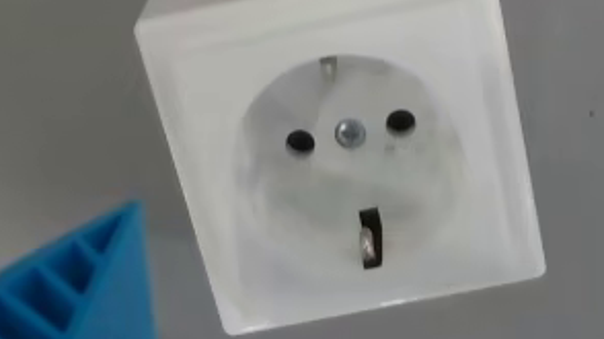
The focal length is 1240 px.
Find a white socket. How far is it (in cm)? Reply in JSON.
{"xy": [331, 72], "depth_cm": 22.1}
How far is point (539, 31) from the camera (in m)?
0.253
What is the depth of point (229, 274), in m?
0.221
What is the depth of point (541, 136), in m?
0.262
